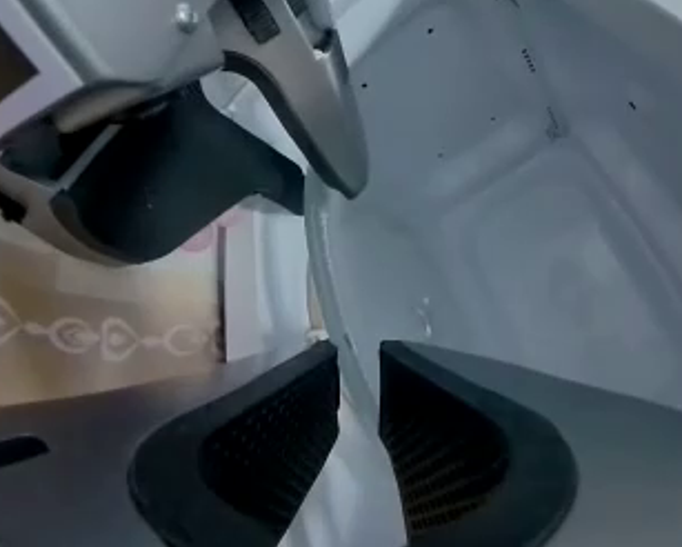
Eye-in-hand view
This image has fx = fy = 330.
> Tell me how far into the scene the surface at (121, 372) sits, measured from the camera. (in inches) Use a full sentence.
The surface at (121, 372) has a depth from the camera of 5.3 in.
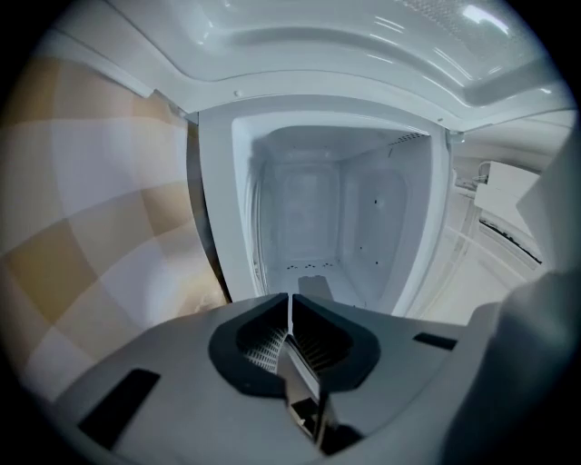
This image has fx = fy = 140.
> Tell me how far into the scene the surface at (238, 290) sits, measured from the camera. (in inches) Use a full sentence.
The surface at (238, 290) has a depth from the camera of 4.9 in.
